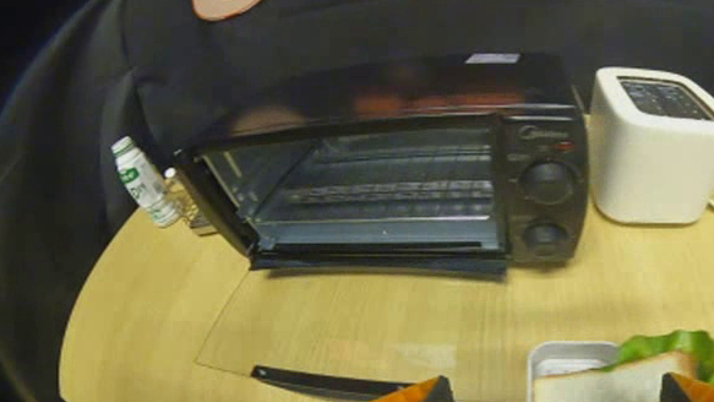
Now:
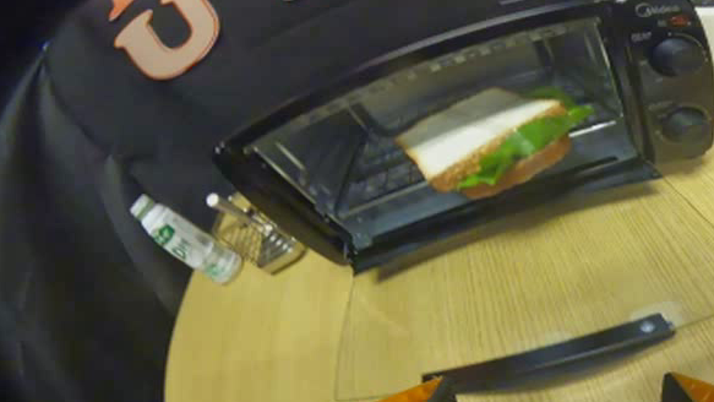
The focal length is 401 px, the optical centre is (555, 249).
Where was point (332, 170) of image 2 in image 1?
[265, 180]
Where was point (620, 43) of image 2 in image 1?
[499, 158]
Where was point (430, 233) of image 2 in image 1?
[317, 257]
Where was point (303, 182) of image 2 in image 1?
[235, 188]
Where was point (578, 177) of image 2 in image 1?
[445, 251]
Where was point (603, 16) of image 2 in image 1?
[492, 129]
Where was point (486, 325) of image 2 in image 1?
[325, 344]
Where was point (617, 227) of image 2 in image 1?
[453, 301]
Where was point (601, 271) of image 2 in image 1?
[420, 334]
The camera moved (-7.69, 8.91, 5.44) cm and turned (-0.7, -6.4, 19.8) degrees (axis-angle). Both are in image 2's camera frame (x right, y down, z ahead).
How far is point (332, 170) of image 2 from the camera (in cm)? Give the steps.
Same point in image 1: (265, 180)
Lens distortion: too large to triangulate
Depth by eye ≈ 31.0 cm
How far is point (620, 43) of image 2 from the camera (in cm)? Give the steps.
Same point in image 1: (499, 158)
Lens distortion: too large to triangulate
Depth by eye ≈ 22.1 cm
